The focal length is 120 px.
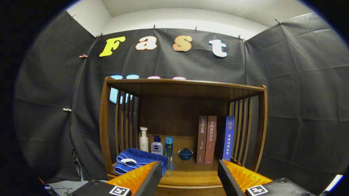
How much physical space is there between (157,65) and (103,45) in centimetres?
98.7

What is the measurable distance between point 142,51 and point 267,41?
1.508 metres

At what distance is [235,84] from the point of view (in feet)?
1.177

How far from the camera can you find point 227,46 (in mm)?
1393

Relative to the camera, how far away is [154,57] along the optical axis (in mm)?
1321

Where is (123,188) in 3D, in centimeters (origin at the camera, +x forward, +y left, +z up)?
(6.0, 4.3, -7.4)

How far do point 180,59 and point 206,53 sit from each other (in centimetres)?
33.6

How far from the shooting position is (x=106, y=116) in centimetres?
37.4

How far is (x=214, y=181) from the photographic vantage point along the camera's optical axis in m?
0.302

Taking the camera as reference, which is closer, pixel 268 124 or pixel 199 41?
pixel 268 124

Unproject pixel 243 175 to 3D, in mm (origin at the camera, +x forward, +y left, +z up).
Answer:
(78, -63, -83)

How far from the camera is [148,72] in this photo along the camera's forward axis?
1264mm

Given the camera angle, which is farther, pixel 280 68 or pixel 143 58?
pixel 143 58

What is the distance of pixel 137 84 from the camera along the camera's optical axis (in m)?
0.423

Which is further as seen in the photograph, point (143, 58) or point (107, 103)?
point (143, 58)

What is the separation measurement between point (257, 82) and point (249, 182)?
1.293m

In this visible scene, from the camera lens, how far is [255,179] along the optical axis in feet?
0.208

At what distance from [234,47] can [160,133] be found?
5.092 ft

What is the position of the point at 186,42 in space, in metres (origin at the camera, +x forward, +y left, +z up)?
(1.401, -0.134, 0.816)

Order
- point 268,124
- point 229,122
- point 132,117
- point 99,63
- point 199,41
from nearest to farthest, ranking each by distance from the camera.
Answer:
point 229,122
point 132,117
point 268,124
point 99,63
point 199,41

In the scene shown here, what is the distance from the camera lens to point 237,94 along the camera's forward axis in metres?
0.466

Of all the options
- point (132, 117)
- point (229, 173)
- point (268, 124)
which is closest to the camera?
point (229, 173)

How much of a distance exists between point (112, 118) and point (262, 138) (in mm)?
1143
